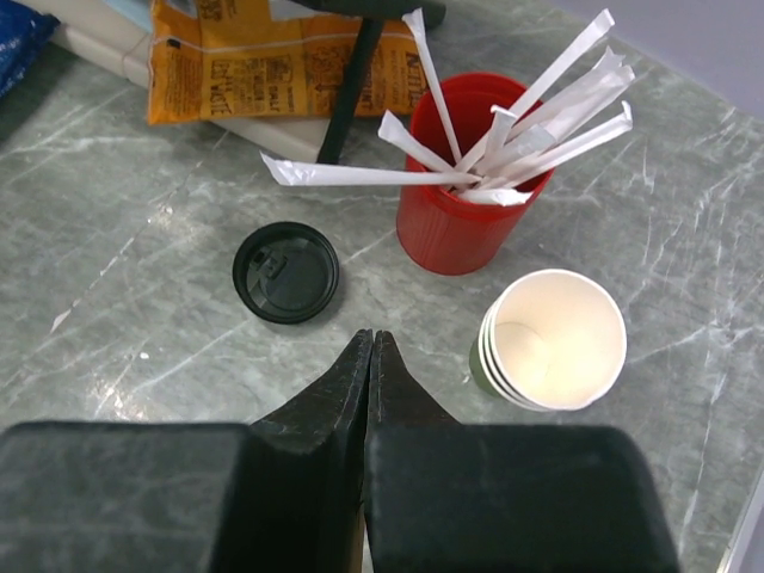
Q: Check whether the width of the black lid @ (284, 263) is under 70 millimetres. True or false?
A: false
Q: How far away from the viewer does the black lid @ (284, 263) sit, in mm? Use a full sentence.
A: Looking through the camera, the black lid @ (284, 263) is about 429 millimetres away.
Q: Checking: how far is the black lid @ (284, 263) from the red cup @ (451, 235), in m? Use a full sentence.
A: Measured in 3D, the distance from the black lid @ (284, 263) to the red cup @ (451, 235) is 0.160 metres.
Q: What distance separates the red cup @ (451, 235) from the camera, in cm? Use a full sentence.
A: Along the camera's viewing axis, the red cup @ (451, 235) is 36.2 centimetres out.
